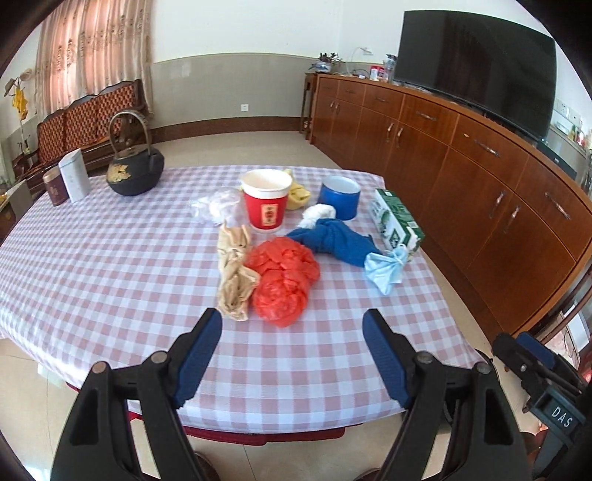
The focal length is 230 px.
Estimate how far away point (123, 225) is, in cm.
33.8
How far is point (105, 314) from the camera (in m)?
0.210
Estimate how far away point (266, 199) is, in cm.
29.6
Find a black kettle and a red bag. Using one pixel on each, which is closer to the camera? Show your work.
Black kettle: pixel (134, 171), depth: about 36.2 cm
Red bag: pixel (286, 266), depth: about 23.5 cm
Comparison: 23.5 < 36.2
Closer: red bag
